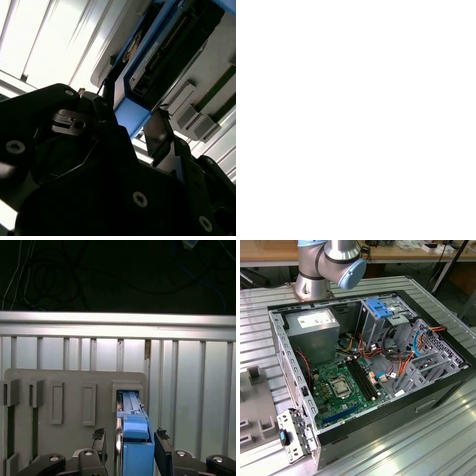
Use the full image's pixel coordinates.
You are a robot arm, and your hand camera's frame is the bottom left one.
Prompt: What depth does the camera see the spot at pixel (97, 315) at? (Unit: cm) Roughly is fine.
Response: about 28 cm

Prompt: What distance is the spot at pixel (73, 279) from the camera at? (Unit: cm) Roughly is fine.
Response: about 111 cm

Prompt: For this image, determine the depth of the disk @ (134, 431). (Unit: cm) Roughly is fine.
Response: about 13 cm

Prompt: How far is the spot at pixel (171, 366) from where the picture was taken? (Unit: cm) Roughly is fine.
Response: about 29 cm

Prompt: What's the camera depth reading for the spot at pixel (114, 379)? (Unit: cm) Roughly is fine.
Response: about 28 cm

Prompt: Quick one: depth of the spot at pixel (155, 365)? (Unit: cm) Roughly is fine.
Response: about 29 cm

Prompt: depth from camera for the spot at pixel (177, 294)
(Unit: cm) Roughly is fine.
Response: about 109 cm

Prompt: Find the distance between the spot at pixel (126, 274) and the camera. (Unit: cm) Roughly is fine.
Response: about 109 cm

